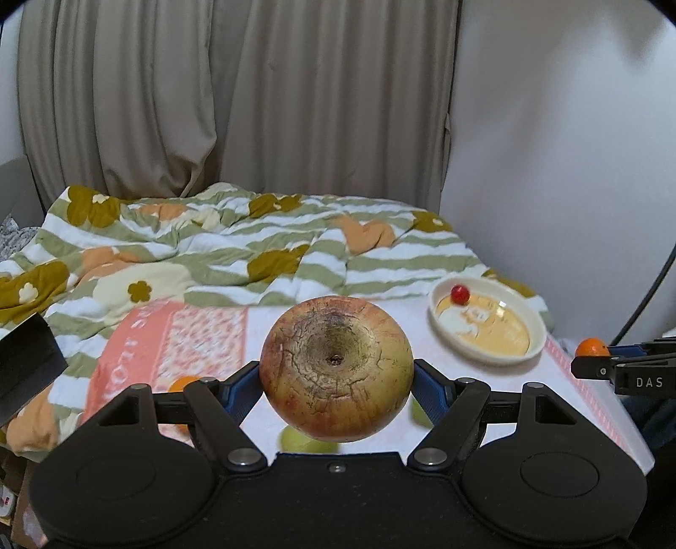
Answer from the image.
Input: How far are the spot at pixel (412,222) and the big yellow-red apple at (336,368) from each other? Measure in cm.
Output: ~116.2 cm
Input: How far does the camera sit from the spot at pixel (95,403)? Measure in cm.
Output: About 25.4 cm from the camera.
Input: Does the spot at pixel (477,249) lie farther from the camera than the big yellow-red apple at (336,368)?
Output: Yes.
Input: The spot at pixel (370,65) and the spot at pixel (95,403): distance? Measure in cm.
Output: Around 153.9 cm, point to point.
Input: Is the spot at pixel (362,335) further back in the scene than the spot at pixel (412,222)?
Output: No.
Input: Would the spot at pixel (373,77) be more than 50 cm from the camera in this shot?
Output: Yes.
